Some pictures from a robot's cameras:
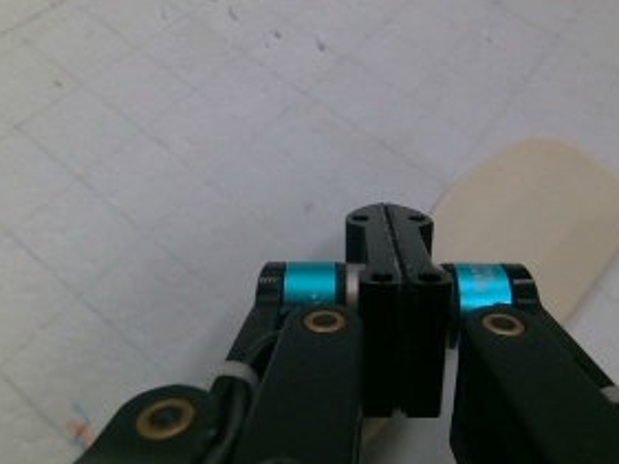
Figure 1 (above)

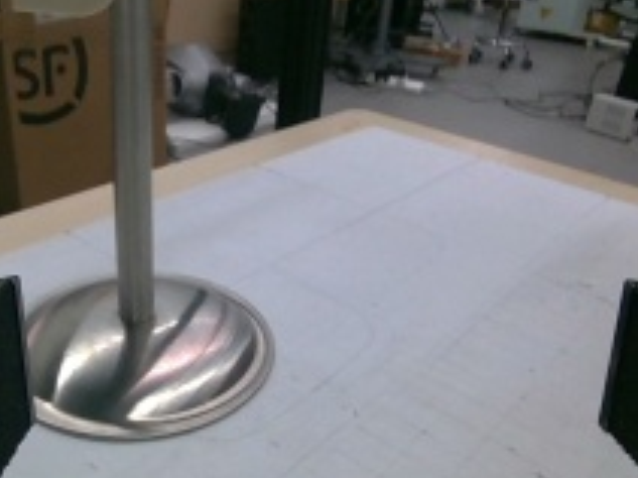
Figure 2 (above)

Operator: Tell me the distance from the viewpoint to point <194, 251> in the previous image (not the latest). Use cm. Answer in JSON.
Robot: {"answer_cm": 11.4}
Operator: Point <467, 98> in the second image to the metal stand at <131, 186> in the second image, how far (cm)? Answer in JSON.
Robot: {"answer_cm": 340.4}
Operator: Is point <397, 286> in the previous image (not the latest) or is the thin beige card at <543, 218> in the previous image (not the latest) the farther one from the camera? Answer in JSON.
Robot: {"answer": "thin beige card at <543, 218> in the previous image (not the latest)"}
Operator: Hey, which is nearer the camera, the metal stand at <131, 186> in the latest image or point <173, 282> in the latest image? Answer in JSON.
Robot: {"answer": "metal stand at <131, 186> in the latest image"}
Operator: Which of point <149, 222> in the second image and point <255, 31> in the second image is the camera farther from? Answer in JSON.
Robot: {"answer": "point <255, 31> in the second image"}
